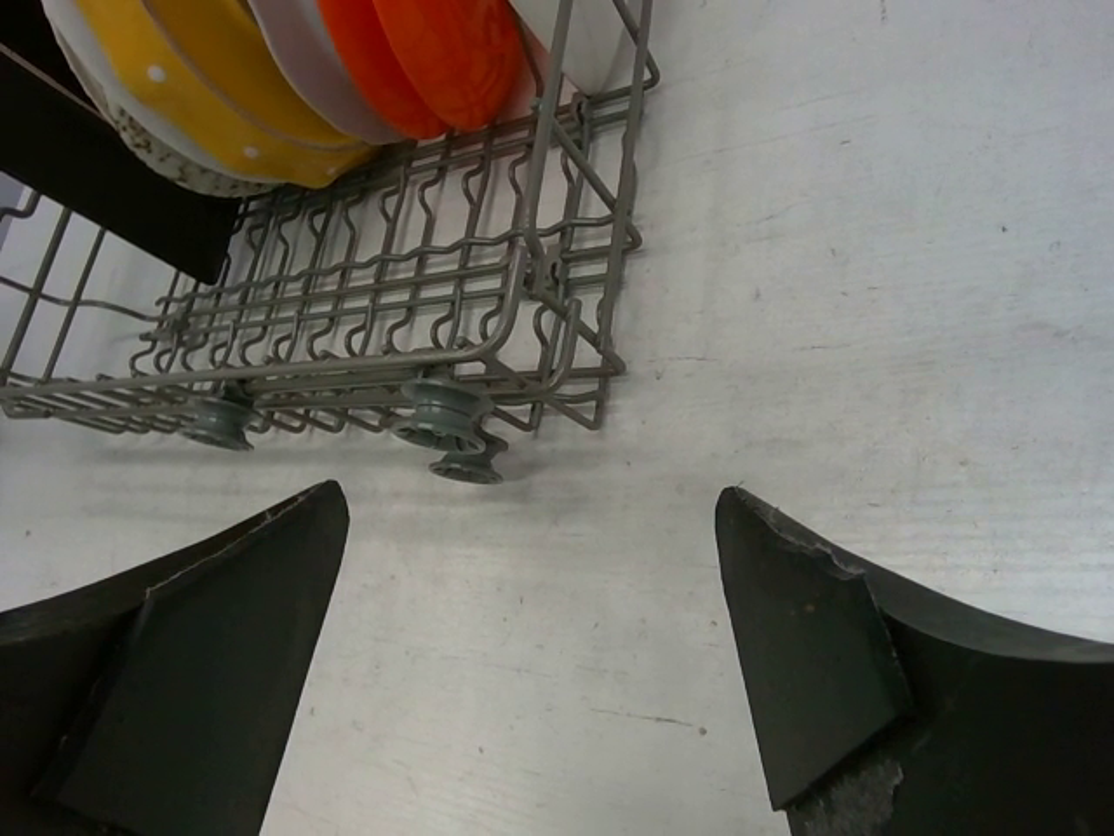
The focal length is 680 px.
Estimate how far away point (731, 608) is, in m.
0.139
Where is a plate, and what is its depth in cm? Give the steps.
Location: (354, 25)
Endpoints: (355, 81), (396, 57)
Size in pixels = sqrt((396 - 355)^2 + (81 - 57)^2) = 48 px
Real size: about 2.1 cm
Distance = focal length * real size / size in pixels = 680 * 2.1 / 48 = 29.8 cm
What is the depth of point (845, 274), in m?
0.248
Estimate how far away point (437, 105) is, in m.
0.308
